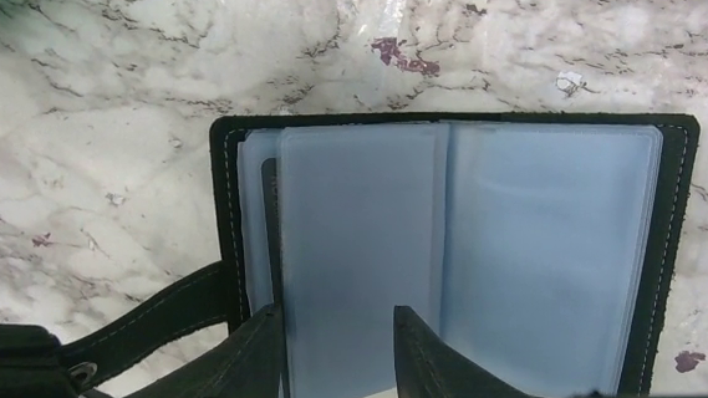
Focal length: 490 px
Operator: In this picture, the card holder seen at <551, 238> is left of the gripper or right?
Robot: right
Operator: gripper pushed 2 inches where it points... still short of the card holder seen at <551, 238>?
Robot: no
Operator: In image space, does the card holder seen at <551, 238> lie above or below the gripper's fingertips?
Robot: above
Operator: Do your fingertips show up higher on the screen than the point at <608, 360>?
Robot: yes
